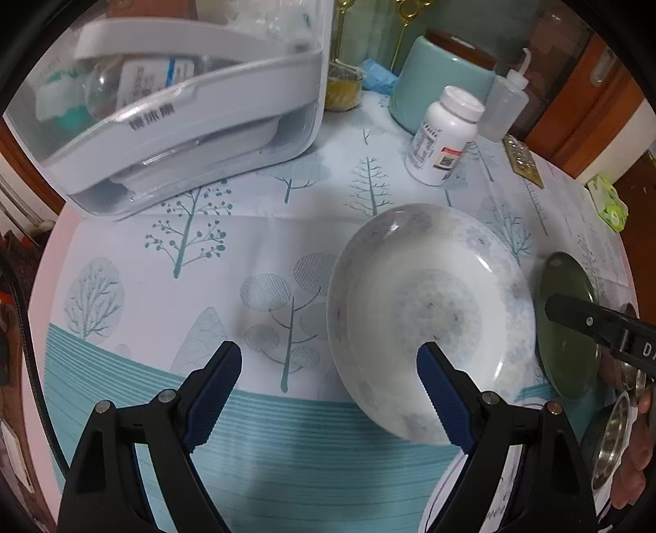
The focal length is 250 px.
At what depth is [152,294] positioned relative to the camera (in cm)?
16.5

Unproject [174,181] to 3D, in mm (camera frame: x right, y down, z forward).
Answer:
(-131, -83, 178)

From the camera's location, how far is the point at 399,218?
181 mm

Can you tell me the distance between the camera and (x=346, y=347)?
154 millimetres

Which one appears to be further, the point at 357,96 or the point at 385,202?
the point at 357,96

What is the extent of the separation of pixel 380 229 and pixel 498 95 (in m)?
0.303

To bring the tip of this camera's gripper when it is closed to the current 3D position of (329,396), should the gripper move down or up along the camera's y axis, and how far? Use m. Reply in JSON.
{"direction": "down", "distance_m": 0.044}

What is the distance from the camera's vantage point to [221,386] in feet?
0.284

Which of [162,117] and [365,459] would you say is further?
[365,459]

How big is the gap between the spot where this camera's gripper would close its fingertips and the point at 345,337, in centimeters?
2.9

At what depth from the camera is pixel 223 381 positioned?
0.089 m

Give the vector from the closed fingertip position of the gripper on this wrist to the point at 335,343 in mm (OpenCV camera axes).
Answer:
(5, 3, 13)

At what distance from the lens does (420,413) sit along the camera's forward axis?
6.04 inches

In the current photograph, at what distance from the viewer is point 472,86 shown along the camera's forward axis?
0.165 metres

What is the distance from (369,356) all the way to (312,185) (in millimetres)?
149

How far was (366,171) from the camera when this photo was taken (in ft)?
0.743

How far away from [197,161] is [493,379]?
11.95 inches

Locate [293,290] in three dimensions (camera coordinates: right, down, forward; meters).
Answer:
(-0.023, 0.009, 0.178)

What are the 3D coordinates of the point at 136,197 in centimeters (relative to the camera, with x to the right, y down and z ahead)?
(-17.3, -7.4, 17.4)

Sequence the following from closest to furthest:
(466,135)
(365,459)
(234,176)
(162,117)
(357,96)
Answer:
(162,117), (365,459), (466,135), (234,176), (357,96)

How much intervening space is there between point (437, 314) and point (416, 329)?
2.3 centimetres

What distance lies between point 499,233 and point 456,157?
3.80 inches

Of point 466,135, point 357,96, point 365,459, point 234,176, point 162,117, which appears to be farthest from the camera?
point 357,96

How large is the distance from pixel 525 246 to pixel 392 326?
0.643 feet

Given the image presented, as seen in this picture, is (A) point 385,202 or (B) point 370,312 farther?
(A) point 385,202

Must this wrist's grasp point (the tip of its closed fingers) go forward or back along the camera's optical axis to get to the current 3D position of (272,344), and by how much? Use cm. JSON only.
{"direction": "forward", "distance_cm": 3.3}

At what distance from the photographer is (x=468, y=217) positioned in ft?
0.610
